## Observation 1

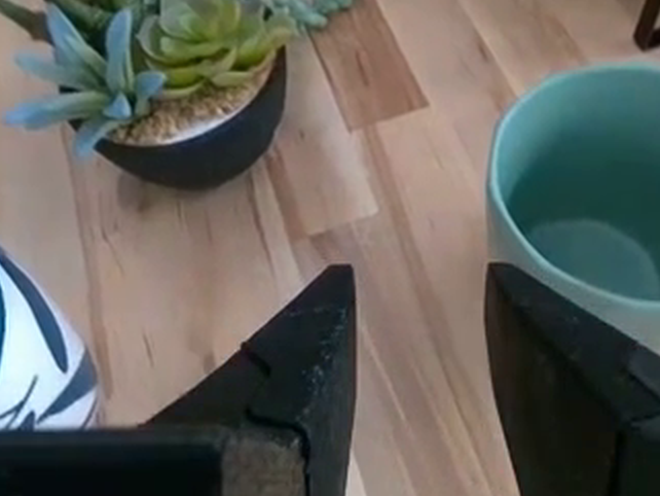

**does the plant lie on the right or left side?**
Left.

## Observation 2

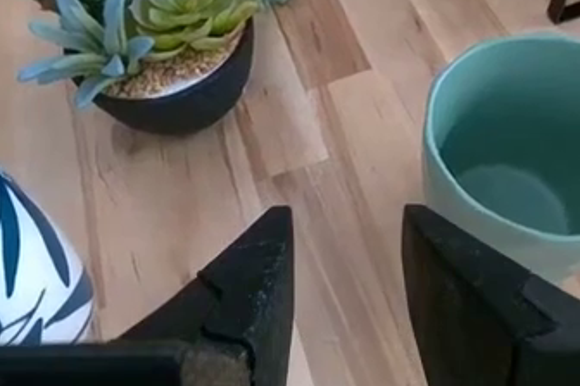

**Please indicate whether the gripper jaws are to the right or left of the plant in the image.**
Right.

